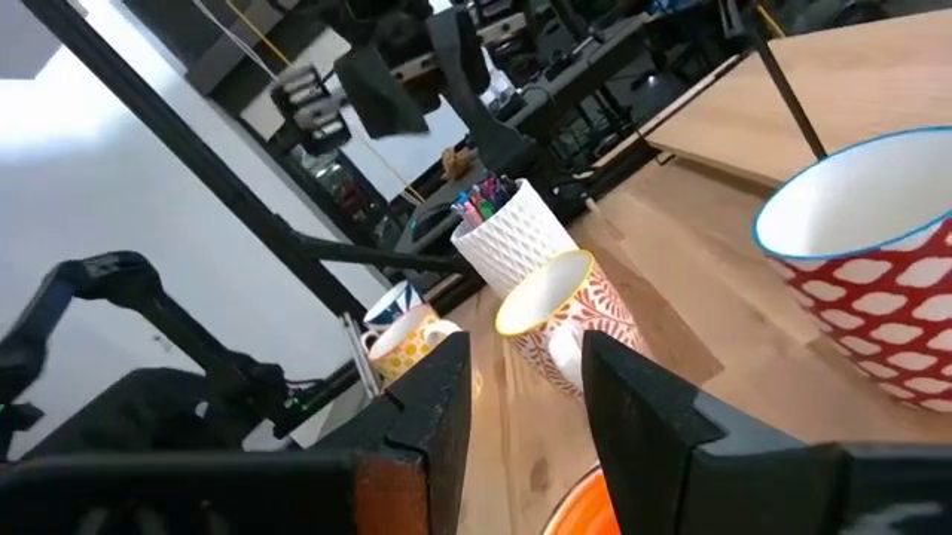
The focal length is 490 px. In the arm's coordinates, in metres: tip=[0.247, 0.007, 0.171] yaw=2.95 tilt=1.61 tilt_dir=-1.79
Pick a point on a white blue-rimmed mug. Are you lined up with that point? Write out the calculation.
White blue-rimmed mug: pixel (854, 222)
Spot straight below the gripper: below the picture
Error right in the picture ~ 0.131 m
Error up in the picture ~ 0.127 m
Picture right, in the arm's axes = (cos(yaw), sin(yaw)) = (cos(2.95), sin(2.95)) = (-0.982, 0.190)
Picture up, in the arm's axes = (-sin(yaw), cos(yaw)) = (-0.190, -0.982)
Move = error right * picture right + error up * picture up = 0.131 * (-0.982, 0.190) + 0.127 * (-0.190, -0.982) = (-0.153, -0.100) m
New position = tip + move = (0.247, 0.007) + (-0.153, -0.100) = (0.094, -0.093) m
Distance to move = sqrt((-0.153)**2 + (-0.100)**2) = 0.183 m
Lined up (within 0.02 m)? 0.183 >= 0.02, so no
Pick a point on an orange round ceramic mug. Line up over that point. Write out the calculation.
Orange round ceramic mug: pixel (586, 506)
Spot straight below the gripper: below the picture
Error right in the picture ~ -0.033 m
Error up in the picture ~ 0.046 m
Picture right, in the arm's axes = (cos(yaw), sin(yaw)) = (cos(2.95), sin(2.95)) = (-0.982, 0.190)
Picture up, in the arm's axes = (-sin(yaw), cos(yaw)) = (-0.190, -0.982)
Move = error right * picture right + error up * picture up = -0.033 * (-0.982, 0.190) + 0.046 * (-0.190, -0.982) = (0.024, -0.051) m
New position = tip + move = (0.247, 0.007) + (0.024, -0.051) = (0.271, -0.044) m
Distance to move = sqrt(0.024**2 + (-0.051)**2) = 0.056 m
Lined up to begin with (within 0.02 m)? 0.056 >= 0.02, so no
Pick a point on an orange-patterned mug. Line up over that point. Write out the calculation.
Orange-patterned mug: pixel (573, 309)
Spot straight below the gripper: below the picture
Error right in the picture ~ -0.006 m
Error up in the picture ~ 0.183 m
Picture right, in the arm's axes = (cos(yaw), sin(yaw)) = (cos(2.95), sin(2.95)) = (-0.982, 0.190)
Picture up, in the arm's axes = (-sin(yaw), cos(yaw)) = (-0.190, -0.982)
Move = error right * picture right + error up * picture up = -0.006 * (-0.982, 0.190) + 0.183 * (-0.190, -0.982) = (-0.029, -0.181) m
New position = tip + move = (0.247, 0.007) + (-0.029, -0.181) = (0.218, -0.174) m
Distance to move = sqrt((-0.029)**2 + (-0.181)**2) = 0.183 m
Lined up to begin with (within 0.02 m)? 0.183 >= 0.02, so no
